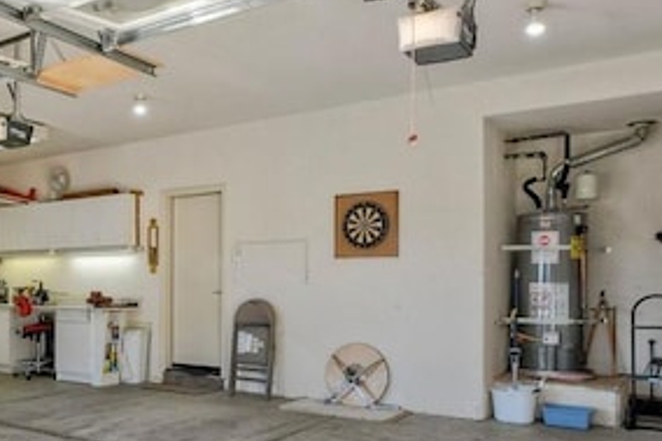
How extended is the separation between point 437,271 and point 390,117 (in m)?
1.57

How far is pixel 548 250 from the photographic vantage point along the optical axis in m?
6.84

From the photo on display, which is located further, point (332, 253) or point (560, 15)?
point (332, 253)

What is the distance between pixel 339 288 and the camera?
23.3 feet

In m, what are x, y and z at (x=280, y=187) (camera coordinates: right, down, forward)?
(-0.59, -0.34, 7.48)

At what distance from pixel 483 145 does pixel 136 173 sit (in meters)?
4.13

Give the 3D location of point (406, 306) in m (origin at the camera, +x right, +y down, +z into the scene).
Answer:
(0.68, 0.86, 6.80)

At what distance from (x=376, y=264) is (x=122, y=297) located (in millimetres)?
3491

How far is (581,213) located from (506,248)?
802 mm

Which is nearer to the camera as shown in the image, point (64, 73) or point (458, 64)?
point (64, 73)

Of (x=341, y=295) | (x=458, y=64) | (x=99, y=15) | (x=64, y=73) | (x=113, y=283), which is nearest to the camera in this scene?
(x=99, y=15)

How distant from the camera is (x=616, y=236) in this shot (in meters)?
7.39

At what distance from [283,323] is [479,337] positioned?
2.01m

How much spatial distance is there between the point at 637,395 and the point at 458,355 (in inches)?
73.4

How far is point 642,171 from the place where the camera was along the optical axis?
24.2 ft

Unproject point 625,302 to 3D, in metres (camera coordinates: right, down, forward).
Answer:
(2.75, 0.83, 7.31)

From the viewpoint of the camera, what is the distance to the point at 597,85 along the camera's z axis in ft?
20.5

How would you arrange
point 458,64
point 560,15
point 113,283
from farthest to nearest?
point 113,283, point 458,64, point 560,15

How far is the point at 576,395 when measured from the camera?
21.2 ft

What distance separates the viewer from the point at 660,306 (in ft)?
23.6

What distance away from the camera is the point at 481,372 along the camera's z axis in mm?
6450

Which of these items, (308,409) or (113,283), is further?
(113,283)

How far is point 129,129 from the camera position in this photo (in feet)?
25.1
